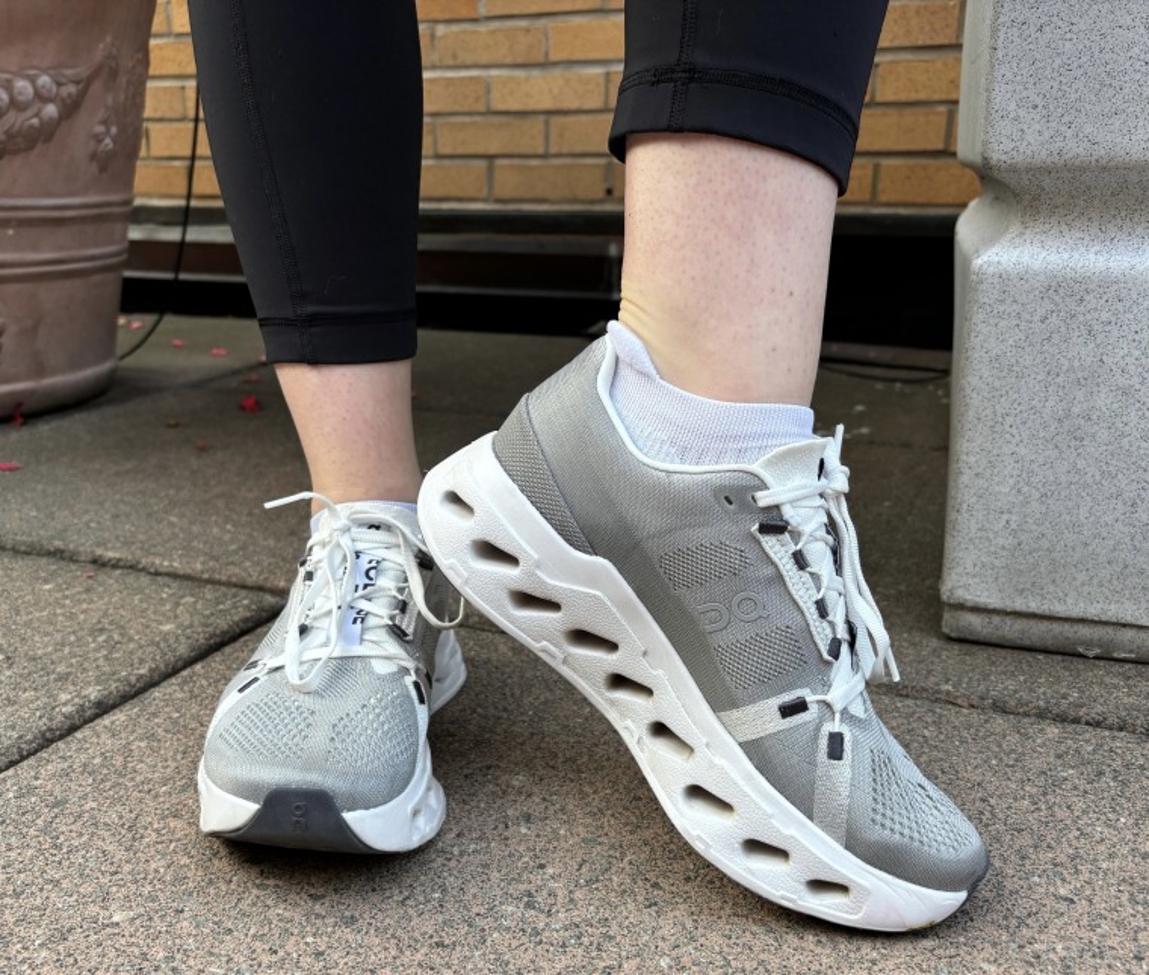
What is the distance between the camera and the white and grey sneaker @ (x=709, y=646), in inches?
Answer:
25
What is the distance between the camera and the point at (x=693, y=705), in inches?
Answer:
25
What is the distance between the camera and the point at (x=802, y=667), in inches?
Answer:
25
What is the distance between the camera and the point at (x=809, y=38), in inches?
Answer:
24
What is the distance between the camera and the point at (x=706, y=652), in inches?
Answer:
25
